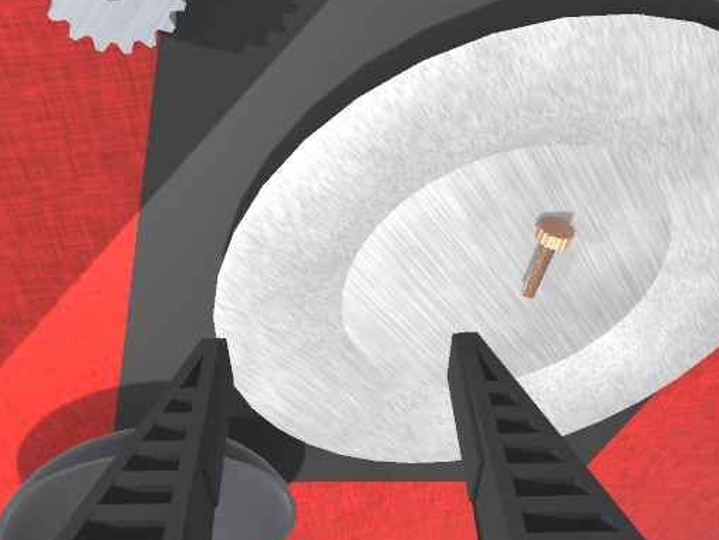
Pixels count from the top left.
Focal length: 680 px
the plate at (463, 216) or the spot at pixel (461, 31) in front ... The spot at pixel (461, 31)
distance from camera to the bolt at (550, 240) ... 272 millimetres
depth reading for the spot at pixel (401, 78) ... 211 millimetres
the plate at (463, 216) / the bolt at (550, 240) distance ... 35 millimetres
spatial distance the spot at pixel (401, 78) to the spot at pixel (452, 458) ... 241 millimetres
